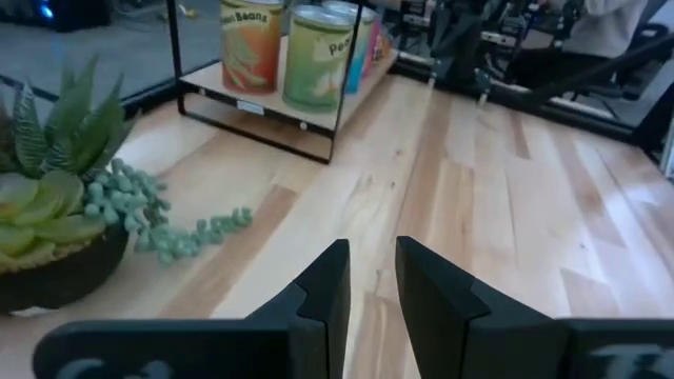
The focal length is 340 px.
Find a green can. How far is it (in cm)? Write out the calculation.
Pixel: (321, 30)
Opposite edges: (286, 54), (345, 65)
Size in pixels = √((345 − 286)² + (65 − 54)²) = 60 px
Real size ≈ 6.4 cm
Depth = focal length × real size ÷ size in pixels = 340 × 6.4 ÷ 60 = 36.3 cm
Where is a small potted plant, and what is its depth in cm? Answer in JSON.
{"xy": [78, 200], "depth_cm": 19.2}
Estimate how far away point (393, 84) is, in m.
0.66
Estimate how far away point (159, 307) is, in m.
0.23
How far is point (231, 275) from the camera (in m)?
0.26
